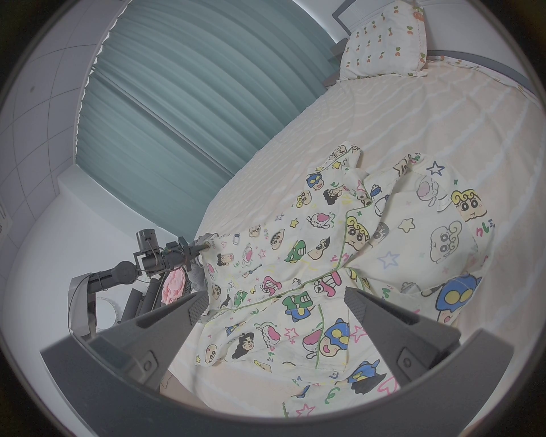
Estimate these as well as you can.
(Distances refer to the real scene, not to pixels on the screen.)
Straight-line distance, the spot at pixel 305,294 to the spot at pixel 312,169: 12.6 inches.
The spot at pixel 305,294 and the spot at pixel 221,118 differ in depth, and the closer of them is the spot at pixel 305,294.
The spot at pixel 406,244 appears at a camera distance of 5.7 inches.
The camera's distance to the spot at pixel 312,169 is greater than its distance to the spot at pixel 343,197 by 5.6 inches.
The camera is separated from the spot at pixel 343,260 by 7.3 inches.
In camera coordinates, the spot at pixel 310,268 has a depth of 8.9 inches.
